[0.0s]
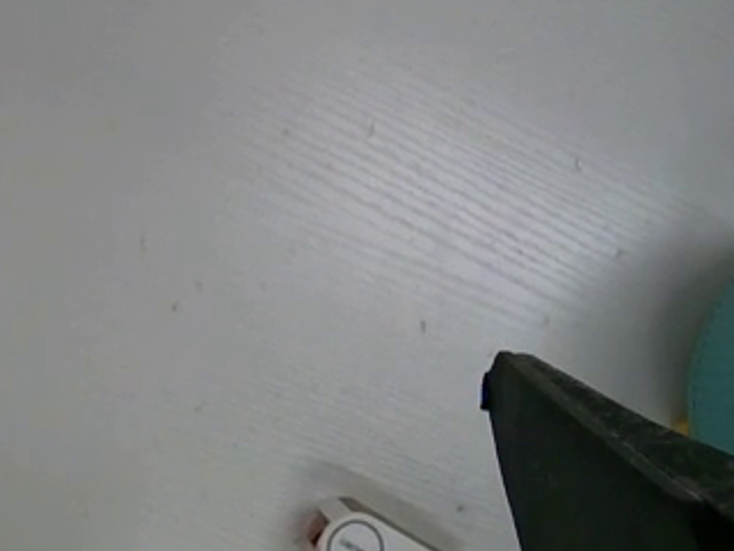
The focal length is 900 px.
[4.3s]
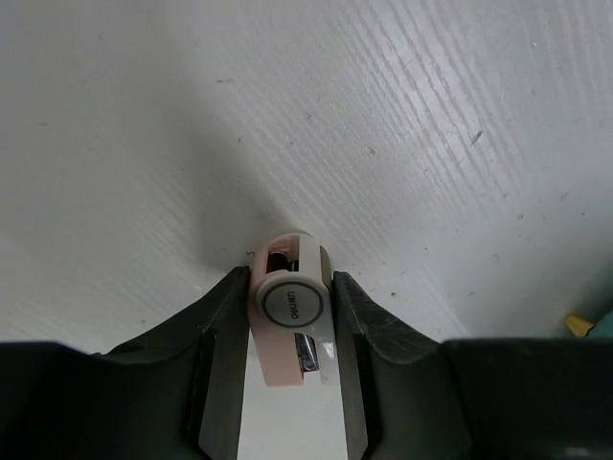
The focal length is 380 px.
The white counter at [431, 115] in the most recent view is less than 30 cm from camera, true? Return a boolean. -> True
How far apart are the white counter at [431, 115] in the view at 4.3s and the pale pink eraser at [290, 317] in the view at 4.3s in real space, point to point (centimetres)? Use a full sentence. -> From the white counter at [431, 115] in the view at 4.3s to the pale pink eraser at [290, 317] in the view at 4.3s it is 8.6 cm.
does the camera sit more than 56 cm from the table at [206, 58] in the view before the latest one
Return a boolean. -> False
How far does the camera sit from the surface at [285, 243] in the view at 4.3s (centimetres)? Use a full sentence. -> The camera depth at the surface at [285, 243] in the view at 4.3s is 13.7 cm.
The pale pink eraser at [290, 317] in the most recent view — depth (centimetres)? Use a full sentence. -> From where the picture was taken, the pale pink eraser at [290, 317] in the most recent view is about 12.8 cm away.
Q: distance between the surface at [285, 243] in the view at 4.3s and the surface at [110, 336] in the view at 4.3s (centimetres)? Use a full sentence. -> Between the surface at [285, 243] in the view at 4.3s and the surface at [110, 336] in the view at 4.3s, the distance is 8.7 cm.
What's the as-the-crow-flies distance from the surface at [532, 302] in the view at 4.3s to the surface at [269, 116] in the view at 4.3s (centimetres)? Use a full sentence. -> distance from the surface at [532, 302] in the view at 4.3s to the surface at [269, 116] in the view at 4.3s is roughly 15.1 cm
